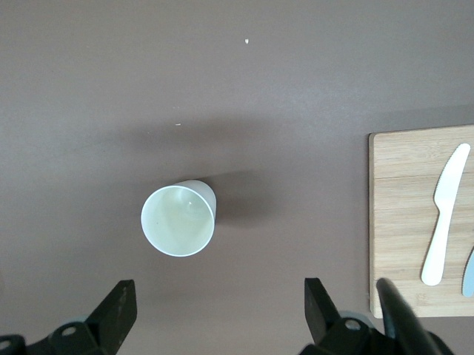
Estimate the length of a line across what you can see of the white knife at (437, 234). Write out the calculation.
Real size ≈ 17.2 cm
Edges: (427, 285), (457, 146)
Apparent size = √((457 - 427)² + (285 - 146)²) = 142 px
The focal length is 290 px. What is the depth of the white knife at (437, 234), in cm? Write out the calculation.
Distance from the camera = focal length × real size / apparent size = 290 × 17.2 / 142 = 35.1 cm
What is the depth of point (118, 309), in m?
0.128
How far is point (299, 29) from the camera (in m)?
0.322
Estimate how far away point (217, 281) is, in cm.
38.9
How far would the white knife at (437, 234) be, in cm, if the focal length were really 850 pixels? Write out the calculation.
Distance from the camera = focal length × real size / apparent size = 850 × 17.2 / 142 = 103.0 cm
